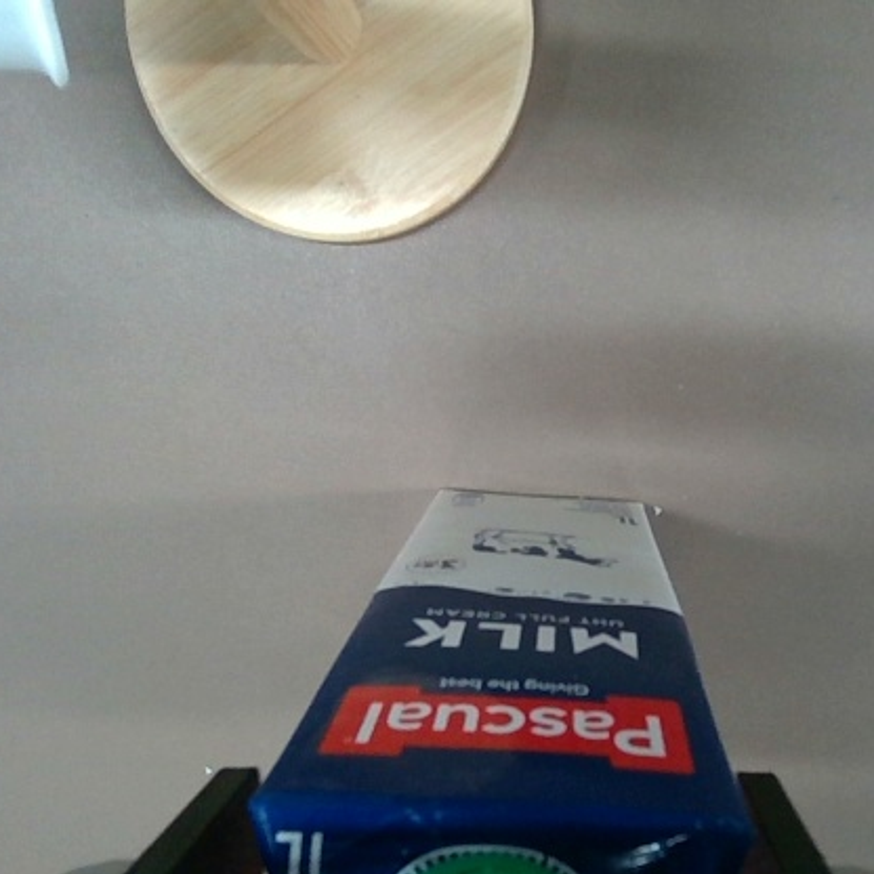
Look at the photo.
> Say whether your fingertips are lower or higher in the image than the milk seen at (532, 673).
Lower.
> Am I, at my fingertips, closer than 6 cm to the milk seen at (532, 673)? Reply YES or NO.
YES.
